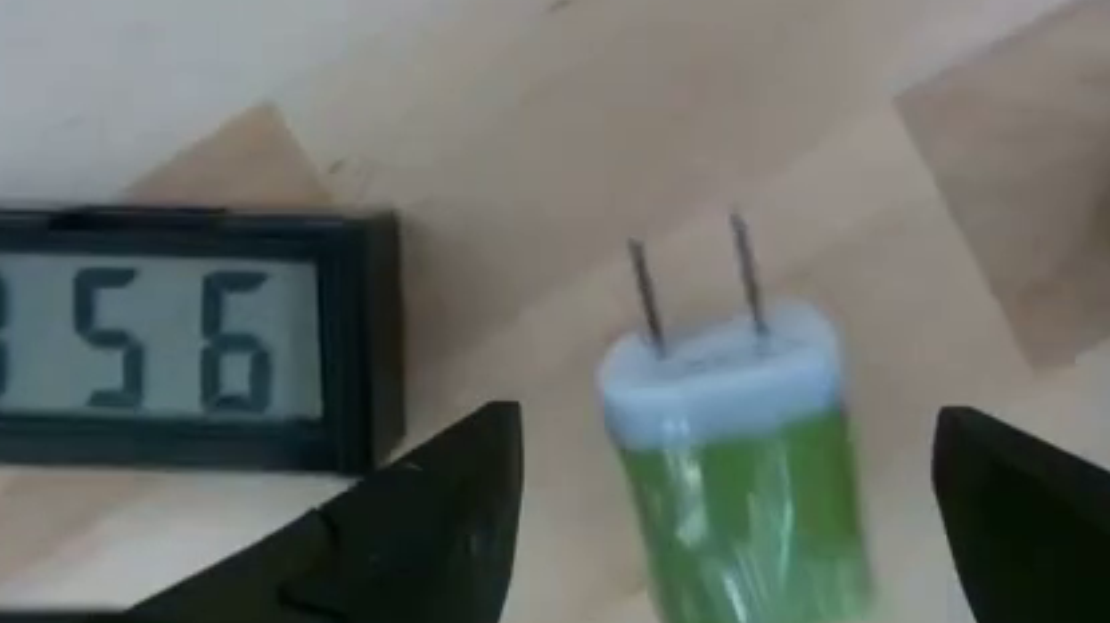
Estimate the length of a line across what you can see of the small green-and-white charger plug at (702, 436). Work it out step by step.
Actual span: about 2.8 cm
Opposite edges: (615, 452), (847, 412)
Apparent span = sqrt((847 - 615)^2 + (452 - 412)^2) = 235 px
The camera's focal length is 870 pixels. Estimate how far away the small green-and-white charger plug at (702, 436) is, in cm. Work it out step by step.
Depth = focal length * actual span / apparent span = 870 * 2.8 / 235 = 10.4 cm
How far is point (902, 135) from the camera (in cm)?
12.0
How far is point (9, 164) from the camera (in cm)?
12.0
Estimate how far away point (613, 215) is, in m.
0.12
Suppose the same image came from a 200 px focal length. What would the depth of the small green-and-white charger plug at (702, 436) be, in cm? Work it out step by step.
Depth = focal length * actual span / apparent span = 200 * 2.8 / 235 = 2.4 cm
